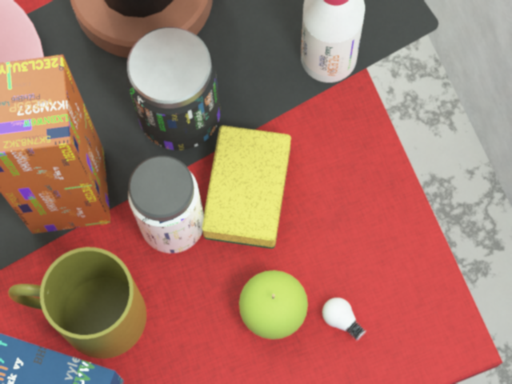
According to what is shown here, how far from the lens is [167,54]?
961 mm

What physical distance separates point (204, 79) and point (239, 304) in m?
0.201

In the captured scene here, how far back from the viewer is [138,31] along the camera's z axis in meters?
1.057

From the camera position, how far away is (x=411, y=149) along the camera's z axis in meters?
1.852

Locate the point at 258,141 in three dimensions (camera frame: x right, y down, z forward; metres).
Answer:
(0.003, -0.047, 1.023)

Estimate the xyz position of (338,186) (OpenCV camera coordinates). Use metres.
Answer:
(0.078, -0.005, 1.043)

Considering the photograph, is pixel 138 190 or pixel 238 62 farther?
pixel 238 62

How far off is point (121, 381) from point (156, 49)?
0.295m

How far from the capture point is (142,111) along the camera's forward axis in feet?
3.231

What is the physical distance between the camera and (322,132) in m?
1.061

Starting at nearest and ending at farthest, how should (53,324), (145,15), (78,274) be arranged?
(53,324), (78,274), (145,15)

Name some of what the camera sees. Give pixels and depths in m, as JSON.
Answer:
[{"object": "bulb", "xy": [342, 317], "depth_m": 0.980}, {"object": "jar", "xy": [174, 88], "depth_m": 0.951}]

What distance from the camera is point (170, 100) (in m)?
0.948

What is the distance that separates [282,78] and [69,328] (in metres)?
0.317

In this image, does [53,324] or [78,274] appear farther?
[78,274]

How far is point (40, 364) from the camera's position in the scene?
93.3 cm

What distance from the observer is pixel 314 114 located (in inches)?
41.98

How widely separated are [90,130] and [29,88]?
126mm
